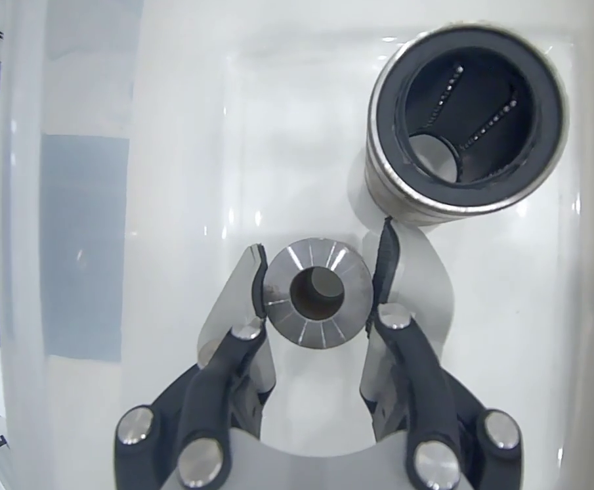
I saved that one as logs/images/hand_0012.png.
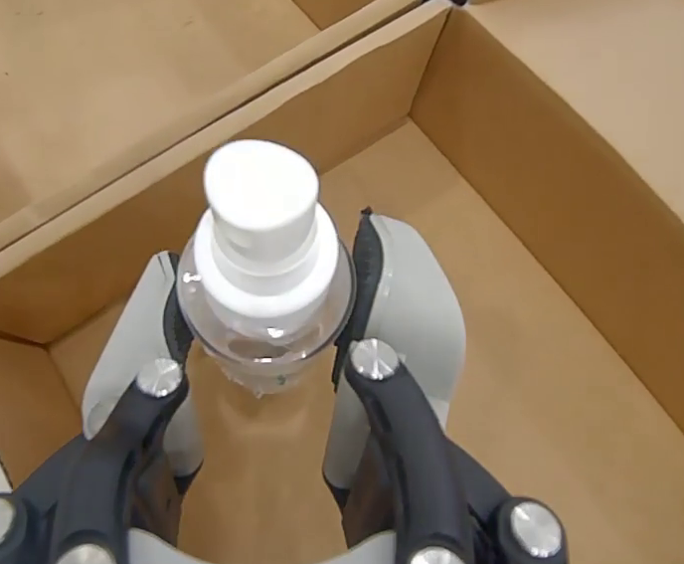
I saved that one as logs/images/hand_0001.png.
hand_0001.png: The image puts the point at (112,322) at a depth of 197 mm.
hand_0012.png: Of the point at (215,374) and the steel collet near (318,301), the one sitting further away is the steel collet near (318,301).
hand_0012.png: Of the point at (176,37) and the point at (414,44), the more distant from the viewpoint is the point at (176,37).
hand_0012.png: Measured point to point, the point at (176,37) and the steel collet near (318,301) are 150 mm apart.
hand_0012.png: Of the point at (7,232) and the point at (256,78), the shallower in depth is the point at (7,232).
